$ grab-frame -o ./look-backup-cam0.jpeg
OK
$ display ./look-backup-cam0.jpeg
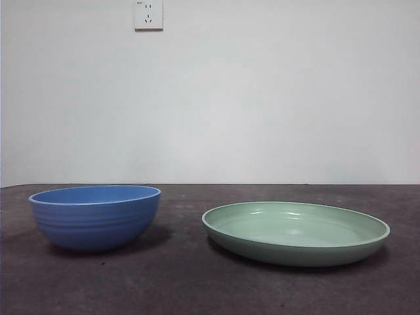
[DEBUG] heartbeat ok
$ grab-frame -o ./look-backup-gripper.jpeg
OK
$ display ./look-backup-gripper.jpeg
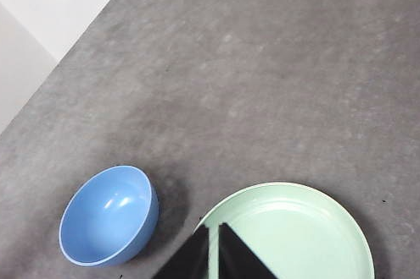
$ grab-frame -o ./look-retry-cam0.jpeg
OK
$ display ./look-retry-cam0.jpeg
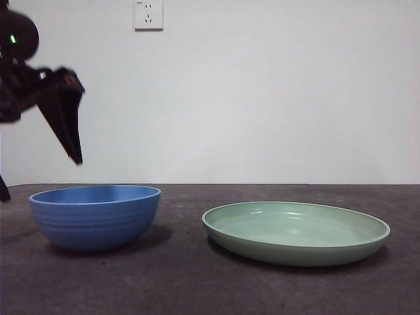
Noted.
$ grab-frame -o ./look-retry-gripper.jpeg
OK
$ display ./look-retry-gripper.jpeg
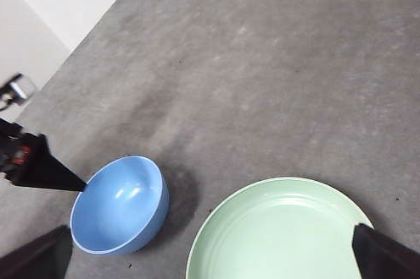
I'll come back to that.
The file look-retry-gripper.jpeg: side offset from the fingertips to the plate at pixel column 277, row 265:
Right 68 mm.
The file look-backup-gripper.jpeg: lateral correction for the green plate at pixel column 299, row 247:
Right.
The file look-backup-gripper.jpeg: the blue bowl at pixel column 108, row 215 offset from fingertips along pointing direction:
355 mm.
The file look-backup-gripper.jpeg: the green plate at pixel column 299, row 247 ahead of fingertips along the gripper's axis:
234 mm.
